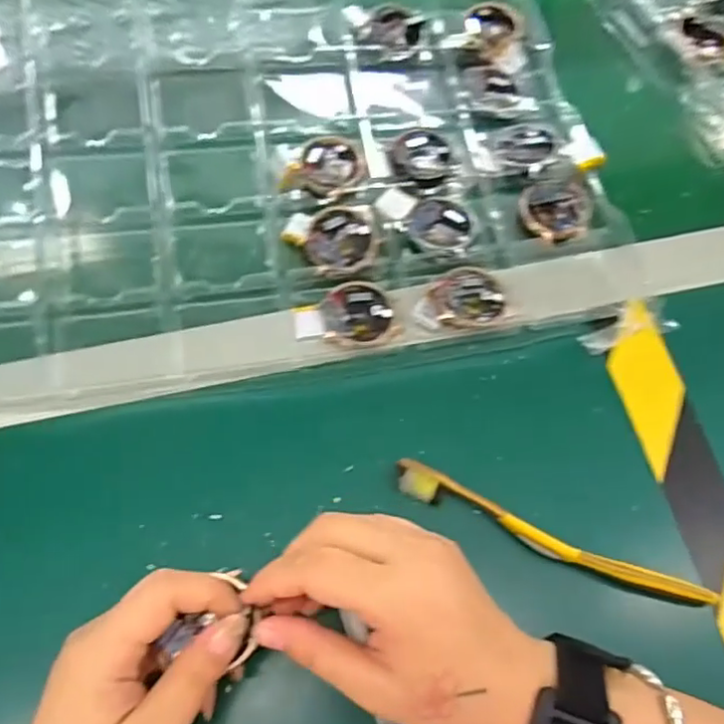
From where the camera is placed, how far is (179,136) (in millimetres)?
434

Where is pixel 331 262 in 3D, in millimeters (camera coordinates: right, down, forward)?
(-19, -57, 401)

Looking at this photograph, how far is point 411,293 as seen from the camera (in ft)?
1.277

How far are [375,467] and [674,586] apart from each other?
171 millimetres

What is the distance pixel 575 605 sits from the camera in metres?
0.319

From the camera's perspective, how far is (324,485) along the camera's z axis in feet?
1.120

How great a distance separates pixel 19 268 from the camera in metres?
0.411

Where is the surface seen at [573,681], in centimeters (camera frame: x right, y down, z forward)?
(8.8, 13.4, 23.7)

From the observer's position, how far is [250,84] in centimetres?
46.5

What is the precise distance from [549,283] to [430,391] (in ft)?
0.340

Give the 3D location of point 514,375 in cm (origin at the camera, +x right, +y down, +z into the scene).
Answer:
(9.3, 1.3, 38.2)

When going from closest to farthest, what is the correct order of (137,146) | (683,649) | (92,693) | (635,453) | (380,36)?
(92,693) < (683,649) < (635,453) < (137,146) < (380,36)

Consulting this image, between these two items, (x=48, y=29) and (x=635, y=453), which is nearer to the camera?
(x=635, y=453)

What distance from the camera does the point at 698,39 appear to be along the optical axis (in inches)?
21.11

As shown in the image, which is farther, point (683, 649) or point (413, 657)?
point (683, 649)

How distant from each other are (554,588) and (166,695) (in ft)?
0.688

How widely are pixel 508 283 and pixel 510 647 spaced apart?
231 millimetres

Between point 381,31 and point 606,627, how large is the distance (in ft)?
1.431

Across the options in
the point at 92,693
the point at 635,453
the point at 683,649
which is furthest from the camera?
the point at 635,453

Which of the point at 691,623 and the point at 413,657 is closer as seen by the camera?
the point at 413,657

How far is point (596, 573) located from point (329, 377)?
0.186 meters

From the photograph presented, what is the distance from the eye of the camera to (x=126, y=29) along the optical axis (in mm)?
484

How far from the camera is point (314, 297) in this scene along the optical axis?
0.389 metres
